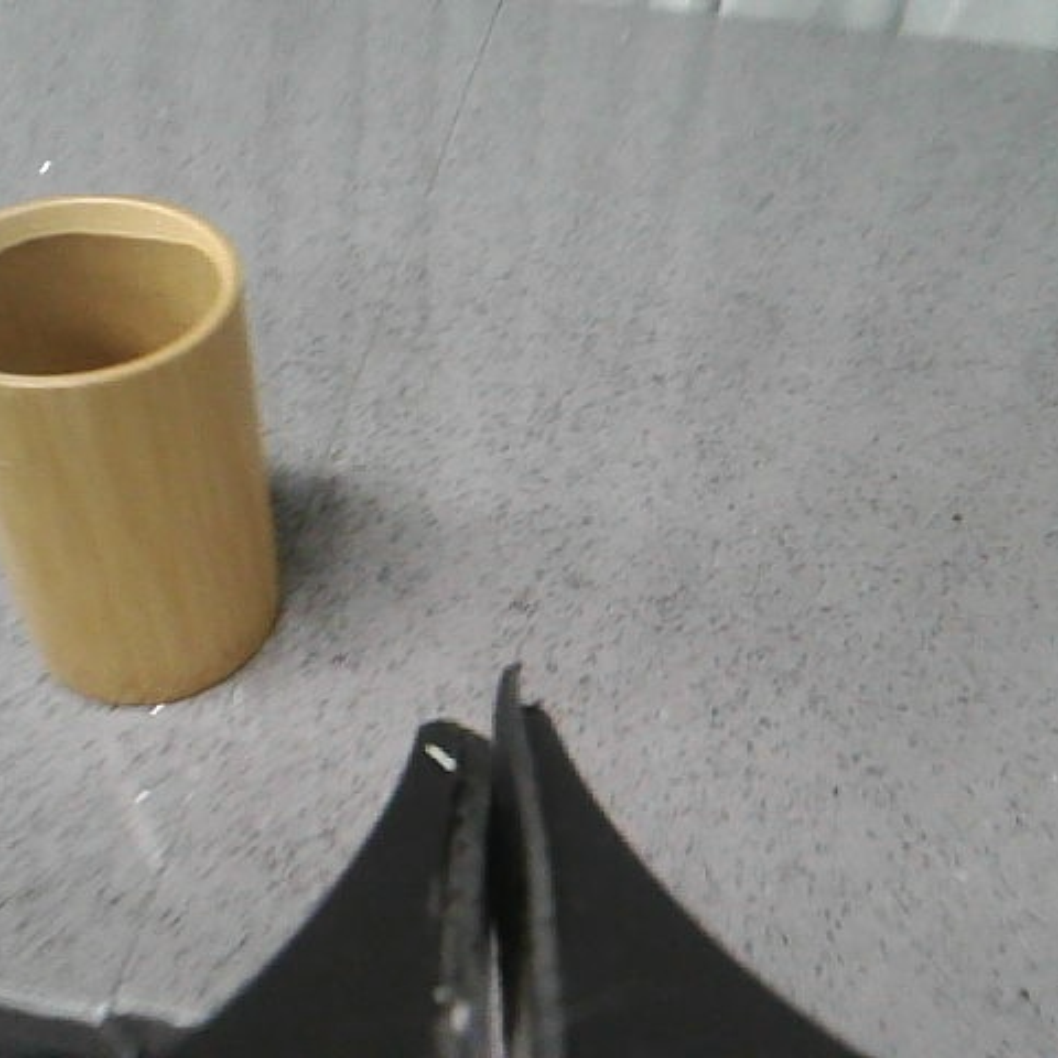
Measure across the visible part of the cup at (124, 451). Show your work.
Real span: about 14.8 cm
Endpoints: (39, 202), (205, 686)
Apparent span = sqrt((205 - 39)^2 + (686 - 202)^2) = 512 px
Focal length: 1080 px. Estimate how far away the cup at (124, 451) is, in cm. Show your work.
Depth = focal length * real span / apparent span = 1080 * 14.8 / 512 = 31.2 cm
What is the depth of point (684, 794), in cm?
32.2
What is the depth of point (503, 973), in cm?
9.8
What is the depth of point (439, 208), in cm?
53.8
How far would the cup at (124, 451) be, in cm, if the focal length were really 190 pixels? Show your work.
Depth = focal length * real span / apparent span = 190 * 14.8 / 512 = 5.5 cm
